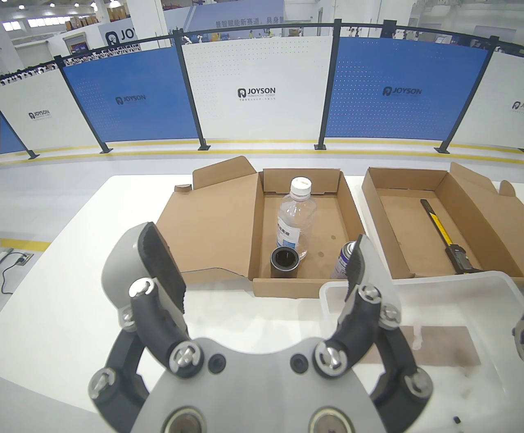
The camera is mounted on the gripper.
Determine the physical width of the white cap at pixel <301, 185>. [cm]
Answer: 3.0 centimeters
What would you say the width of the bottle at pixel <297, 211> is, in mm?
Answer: 58 millimeters
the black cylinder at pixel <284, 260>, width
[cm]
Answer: 4.8 centimeters
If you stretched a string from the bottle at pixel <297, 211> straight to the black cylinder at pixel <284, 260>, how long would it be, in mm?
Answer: 96 millimeters
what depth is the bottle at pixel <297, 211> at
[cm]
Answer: 31.1 centimeters
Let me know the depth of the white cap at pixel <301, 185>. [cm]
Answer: 28.7 centimeters
